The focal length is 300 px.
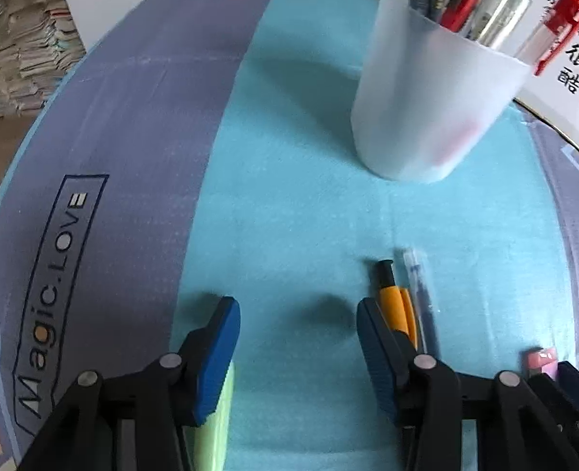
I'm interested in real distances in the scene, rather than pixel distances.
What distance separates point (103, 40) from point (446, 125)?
0.323 meters

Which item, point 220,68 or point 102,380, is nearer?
point 102,380

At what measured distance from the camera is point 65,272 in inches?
5.01

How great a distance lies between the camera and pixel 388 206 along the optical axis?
0.151 m

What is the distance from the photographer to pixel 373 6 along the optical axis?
0.250 metres

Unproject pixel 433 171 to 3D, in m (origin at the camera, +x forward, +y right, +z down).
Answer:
(0.148, 0.080, -0.035)

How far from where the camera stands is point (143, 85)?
18.0cm

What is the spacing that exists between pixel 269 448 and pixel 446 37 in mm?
174

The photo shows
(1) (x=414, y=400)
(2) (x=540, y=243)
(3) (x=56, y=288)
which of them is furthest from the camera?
(2) (x=540, y=243)

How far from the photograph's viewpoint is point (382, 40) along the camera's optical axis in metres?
0.101

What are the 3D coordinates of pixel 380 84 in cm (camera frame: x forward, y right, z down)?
(11.7, 4.1, -6.8)

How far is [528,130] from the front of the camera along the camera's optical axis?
0.188 metres

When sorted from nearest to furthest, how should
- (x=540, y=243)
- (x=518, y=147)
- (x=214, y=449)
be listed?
(x=214, y=449) → (x=540, y=243) → (x=518, y=147)

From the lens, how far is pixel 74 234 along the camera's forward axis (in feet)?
0.446

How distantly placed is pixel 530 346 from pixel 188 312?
191 mm

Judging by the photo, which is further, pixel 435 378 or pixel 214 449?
pixel 214 449

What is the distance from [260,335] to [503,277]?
14.0 centimetres

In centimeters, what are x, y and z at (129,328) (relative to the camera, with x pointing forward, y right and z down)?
(12.0, -7.6, 4.4)

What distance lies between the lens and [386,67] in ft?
0.350

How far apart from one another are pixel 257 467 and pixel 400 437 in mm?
66

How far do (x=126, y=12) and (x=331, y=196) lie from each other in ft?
2.106

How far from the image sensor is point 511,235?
0.149 metres
